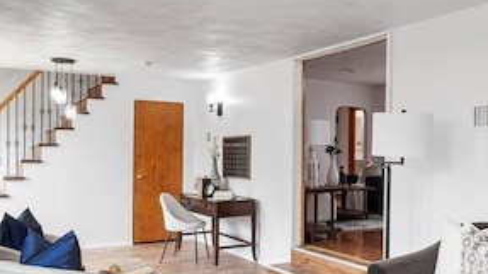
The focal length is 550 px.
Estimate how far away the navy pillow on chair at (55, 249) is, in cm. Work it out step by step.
Opposite edges: (20, 250), (81, 251)
Physical size ≈ 36.8 cm
Apparent size = √((81 - 20)² + (251 - 250)²) = 61 px
Depth = focal length × physical size / apparent size = 550 × 36.8 / 61 = 331.8 cm
